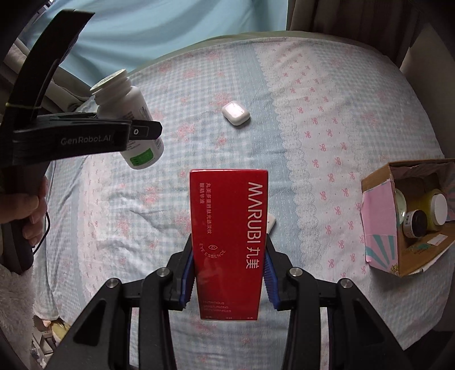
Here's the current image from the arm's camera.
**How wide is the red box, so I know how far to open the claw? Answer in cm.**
3.9 cm

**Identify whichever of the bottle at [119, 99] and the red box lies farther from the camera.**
the bottle

